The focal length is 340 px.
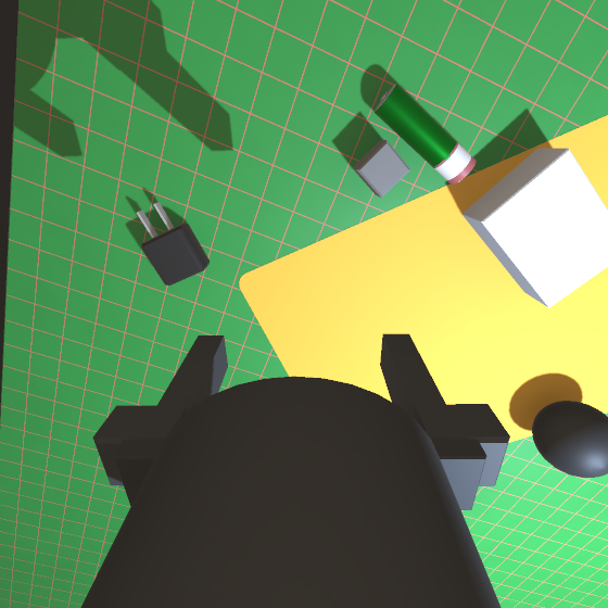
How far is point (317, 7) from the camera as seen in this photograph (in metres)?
0.18

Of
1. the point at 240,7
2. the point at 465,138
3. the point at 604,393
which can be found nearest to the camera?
the point at 240,7

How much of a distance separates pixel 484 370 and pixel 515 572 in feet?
0.96

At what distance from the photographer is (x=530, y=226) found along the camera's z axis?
20.4 centimetres

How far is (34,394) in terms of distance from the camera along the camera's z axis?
11.41 inches

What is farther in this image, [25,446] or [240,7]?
[25,446]

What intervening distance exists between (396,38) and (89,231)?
225mm

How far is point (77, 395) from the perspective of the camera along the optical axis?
0.952ft

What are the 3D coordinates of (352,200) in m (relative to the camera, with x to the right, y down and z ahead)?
(0.032, -0.068, 0.226)

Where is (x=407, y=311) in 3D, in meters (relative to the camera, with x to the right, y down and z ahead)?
(0.078, 0.005, 0.258)

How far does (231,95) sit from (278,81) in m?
0.03

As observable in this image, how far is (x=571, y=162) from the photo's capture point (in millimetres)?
190

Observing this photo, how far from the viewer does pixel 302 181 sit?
22.1 cm

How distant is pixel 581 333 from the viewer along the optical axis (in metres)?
0.27

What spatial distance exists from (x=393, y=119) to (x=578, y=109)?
4.50 inches

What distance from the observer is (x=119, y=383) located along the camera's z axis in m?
0.28

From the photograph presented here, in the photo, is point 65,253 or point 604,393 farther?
point 604,393
